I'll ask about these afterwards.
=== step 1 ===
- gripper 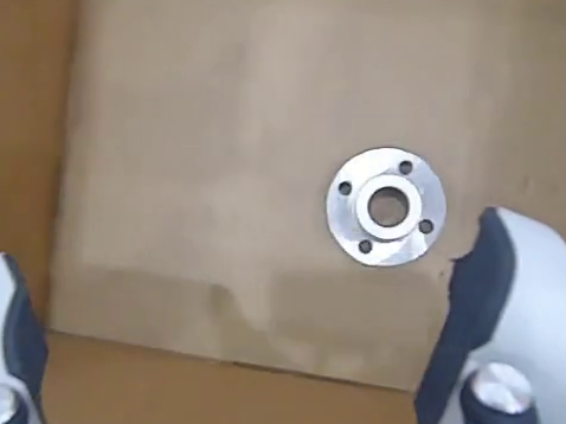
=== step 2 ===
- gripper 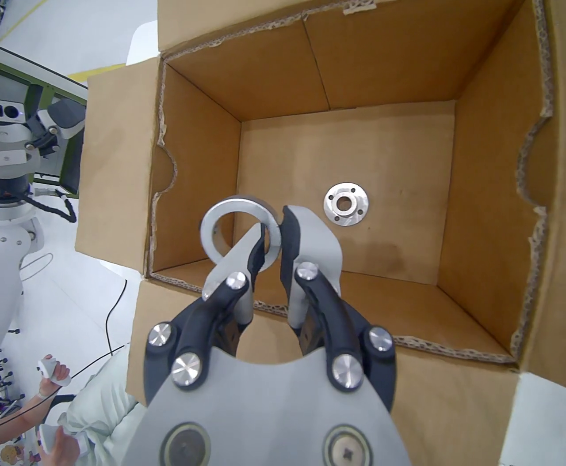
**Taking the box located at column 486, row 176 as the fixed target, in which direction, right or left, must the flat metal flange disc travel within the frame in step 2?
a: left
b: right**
b

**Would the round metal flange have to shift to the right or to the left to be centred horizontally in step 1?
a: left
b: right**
a

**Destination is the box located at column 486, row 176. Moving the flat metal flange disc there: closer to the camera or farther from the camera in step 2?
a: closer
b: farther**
a

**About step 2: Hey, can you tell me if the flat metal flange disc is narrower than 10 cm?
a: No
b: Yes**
b

